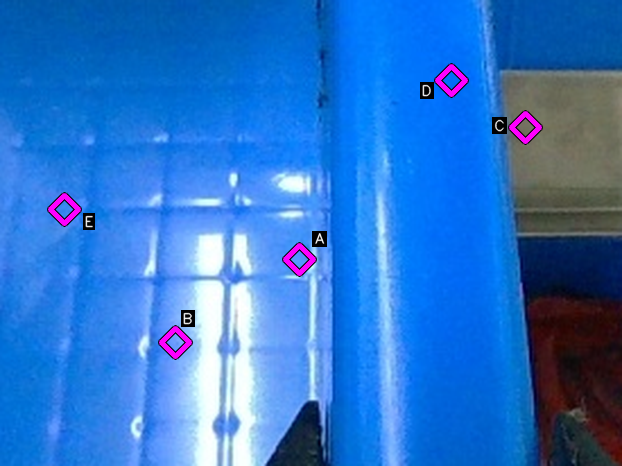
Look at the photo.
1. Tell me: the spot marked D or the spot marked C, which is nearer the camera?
Of the two, the spot marked D and the spot marked C, the one nearest the camera is the spot marked D.
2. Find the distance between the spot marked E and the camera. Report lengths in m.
The z-distance from the camera to the spot marked E is 0.265 m.
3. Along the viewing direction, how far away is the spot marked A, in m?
The camera is separated from the spot marked A by 0.256 m.
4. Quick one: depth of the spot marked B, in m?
Measured from the camera, the spot marked B is 0.247 m away.
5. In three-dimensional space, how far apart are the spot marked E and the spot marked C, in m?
The spot marked E and the spot marked C sit about 0.307 m from each other.
